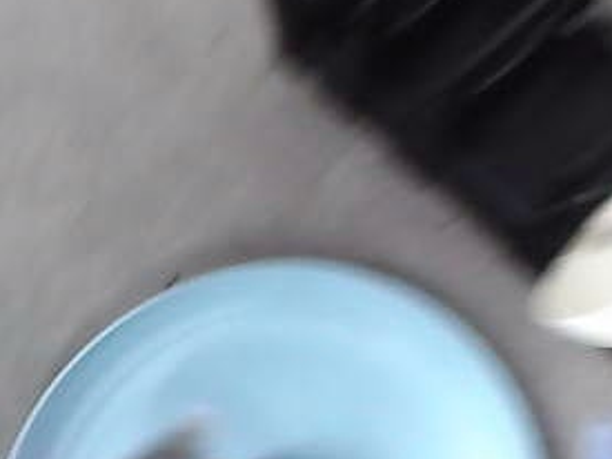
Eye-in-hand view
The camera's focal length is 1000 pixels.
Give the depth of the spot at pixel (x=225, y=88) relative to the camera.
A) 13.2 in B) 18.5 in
B
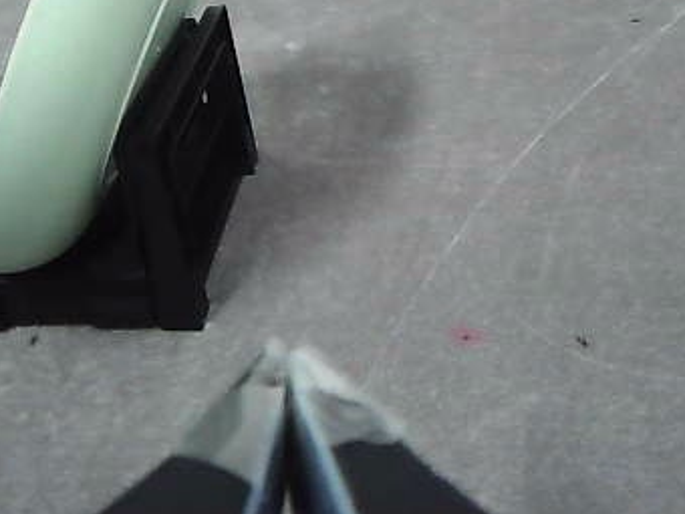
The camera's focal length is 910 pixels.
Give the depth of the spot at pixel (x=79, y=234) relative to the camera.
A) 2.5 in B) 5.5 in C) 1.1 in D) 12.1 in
D
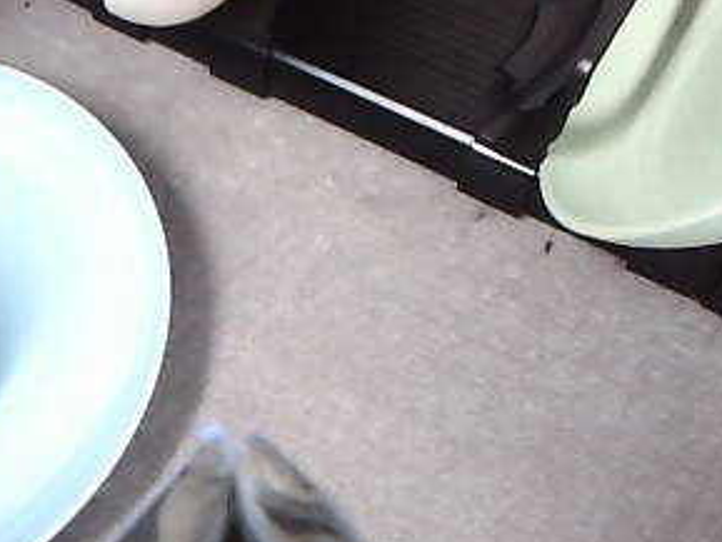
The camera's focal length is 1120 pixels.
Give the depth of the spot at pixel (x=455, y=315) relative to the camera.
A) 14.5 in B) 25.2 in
A
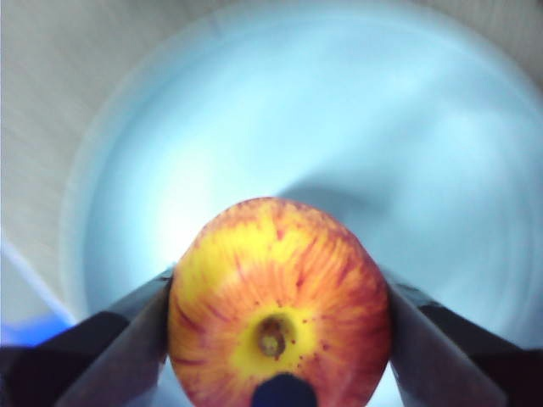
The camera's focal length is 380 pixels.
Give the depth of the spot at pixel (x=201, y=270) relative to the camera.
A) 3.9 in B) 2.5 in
A
